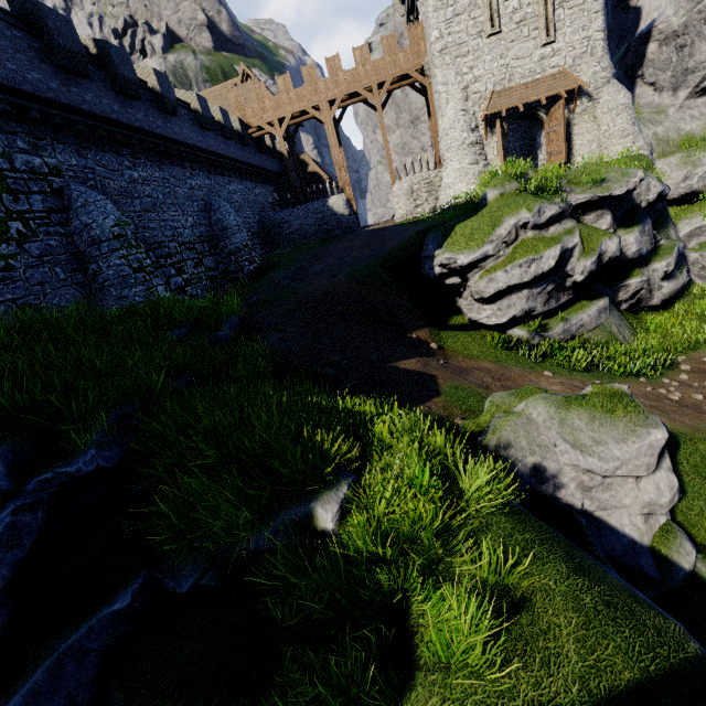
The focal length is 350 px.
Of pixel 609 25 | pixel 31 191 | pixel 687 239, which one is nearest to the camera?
pixel 31 191

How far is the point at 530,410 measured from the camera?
723 centimetres

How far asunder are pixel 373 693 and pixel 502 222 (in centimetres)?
1409

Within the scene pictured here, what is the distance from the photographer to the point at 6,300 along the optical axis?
1037 cm

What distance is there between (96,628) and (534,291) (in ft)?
48.9

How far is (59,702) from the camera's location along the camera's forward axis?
394cm

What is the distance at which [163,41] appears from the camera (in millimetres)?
70375

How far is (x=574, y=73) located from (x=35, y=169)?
28.8 m

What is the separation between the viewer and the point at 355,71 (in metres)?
26.0

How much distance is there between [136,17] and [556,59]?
9277 centimetres

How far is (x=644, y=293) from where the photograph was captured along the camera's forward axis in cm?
1705

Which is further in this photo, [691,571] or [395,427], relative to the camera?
[691,571]

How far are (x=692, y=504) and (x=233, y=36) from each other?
10774cm

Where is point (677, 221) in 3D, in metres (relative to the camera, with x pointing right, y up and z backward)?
(21.60, 8.76, -23.47)

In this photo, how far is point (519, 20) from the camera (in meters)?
21.4

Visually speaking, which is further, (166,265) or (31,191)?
(166,265)

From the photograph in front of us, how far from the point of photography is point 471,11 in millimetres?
21547

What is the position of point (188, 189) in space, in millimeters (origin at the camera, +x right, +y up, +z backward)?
(-9577, 9513, -20500)

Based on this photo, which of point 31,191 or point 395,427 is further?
point 31,191

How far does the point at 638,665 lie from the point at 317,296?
13.4m

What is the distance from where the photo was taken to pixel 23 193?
11438 mm

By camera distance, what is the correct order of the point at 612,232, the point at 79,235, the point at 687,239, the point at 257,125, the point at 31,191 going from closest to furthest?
the point at 31,191 → the point at 79,235 → the point at 612,232 → the point at 687,239 → the point at 257,125

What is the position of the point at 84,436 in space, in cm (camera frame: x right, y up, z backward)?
(-409, -127, -538)
